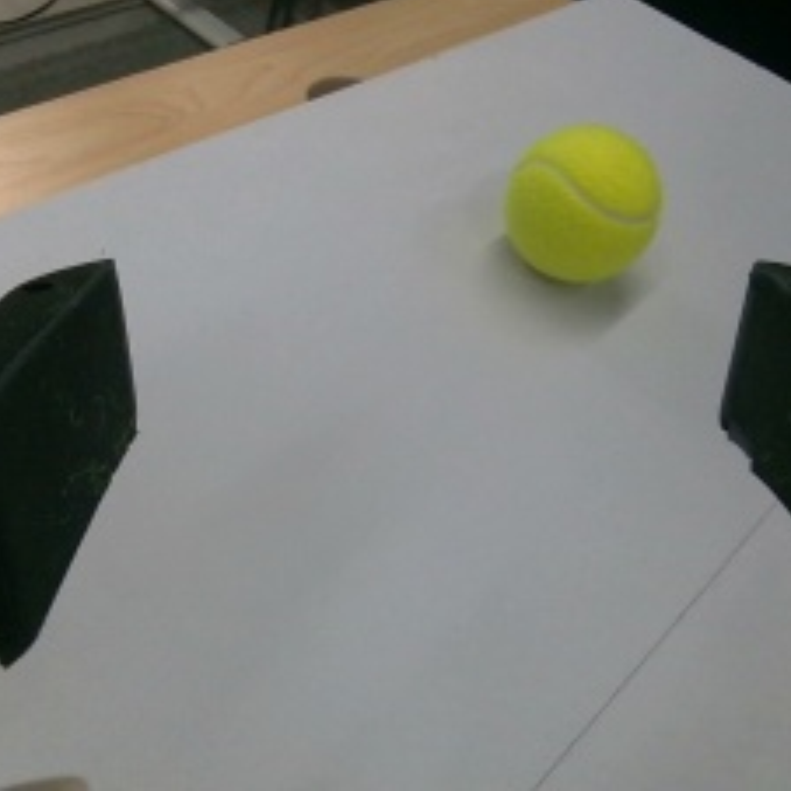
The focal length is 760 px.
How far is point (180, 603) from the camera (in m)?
0.231
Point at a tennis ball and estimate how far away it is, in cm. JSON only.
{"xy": [586, 180], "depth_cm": 29.9}
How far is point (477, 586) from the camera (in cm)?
24.7
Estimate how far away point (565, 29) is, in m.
0.514
